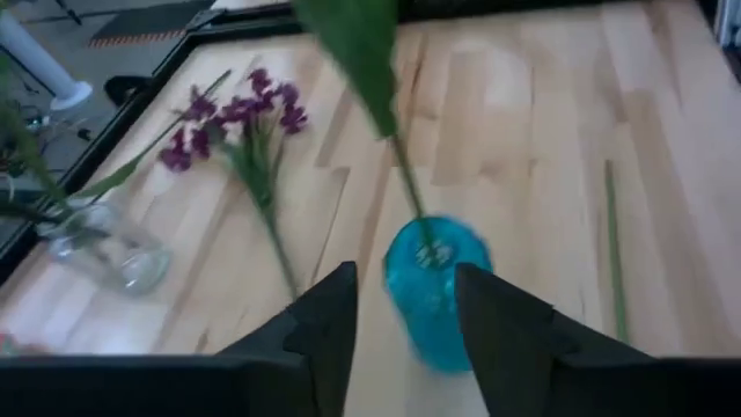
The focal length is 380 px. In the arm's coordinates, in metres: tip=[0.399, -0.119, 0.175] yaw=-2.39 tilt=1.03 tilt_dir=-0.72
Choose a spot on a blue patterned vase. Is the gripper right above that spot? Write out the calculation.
Blue patterned vase: at (434, 282)
Going straight down, the gripper lands at: (436, 407)
Error right in the image ≈ 0.008 m
Error up in the image ≈ 0.026 m
Image right, in the arm's axes = (cos(yaw), sin(yaw)) = (cos(-2.39), sin(-2.39)) = (-0.731, -0.683)
Image up, in the arm's axes = (-sin(yaw), cos(yaw)) = (0.683, -0.731)
Move = error right × image right + error up × image up = 0.008 × (-0.731, -0.683) + 0.026 × (0.683, -0.731) = (0.012, -0.024) m
Target = tip + move = (0.399, -0.119) + (0.012, -0.024) = (0.411, -0.143) m
Distance to move = √(0.012² + (-0.024)²) = 0.027 m
Lined up (within 0.02 m)? 0.027 ≥ 0.02, so no
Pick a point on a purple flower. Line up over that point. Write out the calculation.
Purple flower: at (237, 116)
Going straight down, the gripper lands at: (436, 407)
Error right in the image ≈ -0.198 m
Error up in the image ≈ 0.311 m
Image right, in the arm's axes = (cos(yaw), sin(yaw)) = (cos(-2.39), sin(-2.39)) = (-0.731, -0.683)
Image up, in the arm's axes = (-sin(yaw), cos(yaw)) = (0.683, -0.731)
Move = error right × image right + error up × image up = -0.198 × (-0.731, -0.683) + 0.311 × (0.683, -0.731) = (0.357, -0.092) m
Target = tip + move = (0.399, -0.119) + (0.357, -0.092) = (0.756, -0.211) m
Distance to move = √(0.357² + (-0.092)²) = 0.369 m
Already lined up (within 0.02 m)? 0.369 ≥ 0.02, so no
